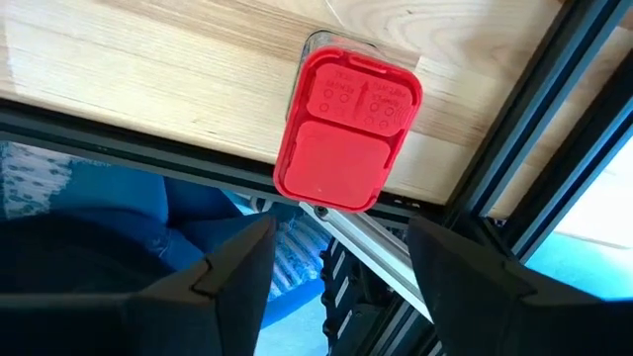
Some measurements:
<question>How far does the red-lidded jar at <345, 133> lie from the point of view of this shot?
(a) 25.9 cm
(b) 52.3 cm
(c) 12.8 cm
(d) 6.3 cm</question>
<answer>(c)</answer>
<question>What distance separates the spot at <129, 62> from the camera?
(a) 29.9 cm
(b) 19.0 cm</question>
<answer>(b)</answer>
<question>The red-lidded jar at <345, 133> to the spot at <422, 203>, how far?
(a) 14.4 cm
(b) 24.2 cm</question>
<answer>(a)</answer>
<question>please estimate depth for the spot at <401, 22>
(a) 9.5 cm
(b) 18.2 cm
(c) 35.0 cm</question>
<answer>(b)</answer>
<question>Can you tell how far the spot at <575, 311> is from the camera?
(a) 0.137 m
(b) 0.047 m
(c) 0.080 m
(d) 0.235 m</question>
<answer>(b)</answer>
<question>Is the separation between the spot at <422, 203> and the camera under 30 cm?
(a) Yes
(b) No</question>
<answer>(a)</answer>
